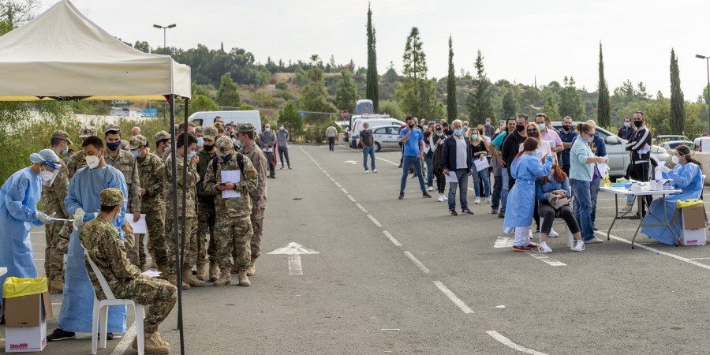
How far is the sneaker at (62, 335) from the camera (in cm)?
843.8
